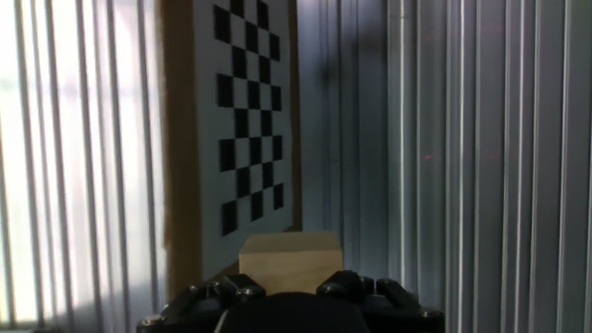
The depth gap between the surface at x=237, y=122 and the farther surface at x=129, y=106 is 6 inches.
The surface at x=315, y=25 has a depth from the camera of 22 inches.
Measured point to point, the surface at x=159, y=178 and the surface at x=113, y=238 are 4 inches apart.
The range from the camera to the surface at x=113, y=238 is 23 inches.
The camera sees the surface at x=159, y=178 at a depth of 22 inches.
